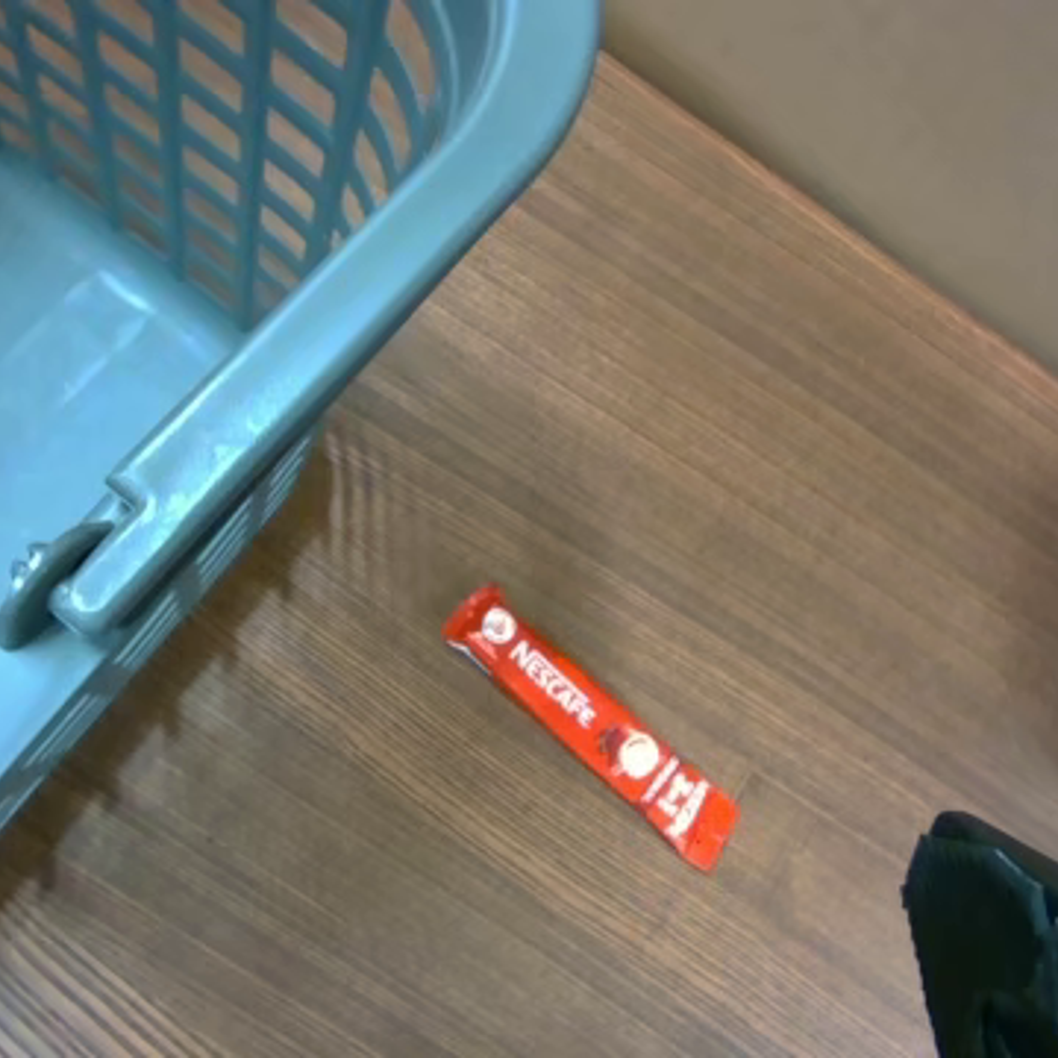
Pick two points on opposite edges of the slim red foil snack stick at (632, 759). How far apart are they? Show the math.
Real span ~ 15.6 cm
Edge pixels: (464, 605), (724, 843)
Span in the image = sqrt((724 - 464)**2 + (843 - 605)**2) = 352 px
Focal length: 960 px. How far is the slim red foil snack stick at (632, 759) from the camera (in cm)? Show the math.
Distance = focal length * real span / span in the image = 960 * 15.6 / 352 = 42.5 cm
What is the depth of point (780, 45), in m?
0.468
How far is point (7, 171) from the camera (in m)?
0.424
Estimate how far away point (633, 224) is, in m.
0.503
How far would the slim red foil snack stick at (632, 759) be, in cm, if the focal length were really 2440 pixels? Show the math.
Distance = focal length * real span / span in the image = 2440 * 15.6 / 352 = 108.1 cm
